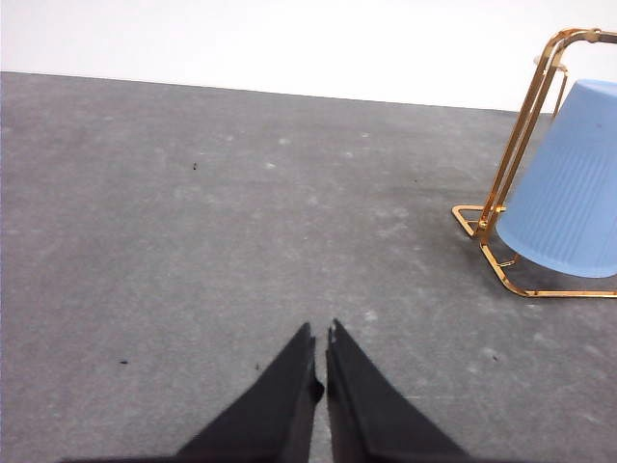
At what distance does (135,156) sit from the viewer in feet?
1.48

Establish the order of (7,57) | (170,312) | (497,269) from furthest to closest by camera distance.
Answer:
(7,57) > (497,269) > (170,312)

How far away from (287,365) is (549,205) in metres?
0.24

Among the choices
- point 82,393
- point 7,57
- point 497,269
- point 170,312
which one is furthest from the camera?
point 7,57

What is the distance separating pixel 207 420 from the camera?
219 mm

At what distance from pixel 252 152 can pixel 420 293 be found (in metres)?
0.27

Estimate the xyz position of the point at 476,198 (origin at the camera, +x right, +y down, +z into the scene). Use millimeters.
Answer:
(163, -34, 459)

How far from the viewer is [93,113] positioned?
538 mm

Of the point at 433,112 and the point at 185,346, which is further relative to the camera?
the point at 433,112

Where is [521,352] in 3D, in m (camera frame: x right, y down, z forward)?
(0.128, 0.078, 0.281)

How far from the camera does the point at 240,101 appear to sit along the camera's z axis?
637 millimetres

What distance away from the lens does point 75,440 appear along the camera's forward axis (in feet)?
0.66

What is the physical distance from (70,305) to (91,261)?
0.142ft

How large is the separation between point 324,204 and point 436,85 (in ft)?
1.34

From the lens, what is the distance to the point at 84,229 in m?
0.34

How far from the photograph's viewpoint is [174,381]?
23.5cm

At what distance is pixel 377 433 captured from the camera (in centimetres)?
7.4

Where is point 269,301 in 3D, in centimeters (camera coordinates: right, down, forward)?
(-3.5, 4.8, 29.5)

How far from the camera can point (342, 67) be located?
68.4 cm

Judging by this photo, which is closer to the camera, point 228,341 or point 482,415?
point 482,415

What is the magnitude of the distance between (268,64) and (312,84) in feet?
0.24

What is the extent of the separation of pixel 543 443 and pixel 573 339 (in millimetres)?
95

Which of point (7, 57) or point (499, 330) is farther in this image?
point (7, 57)
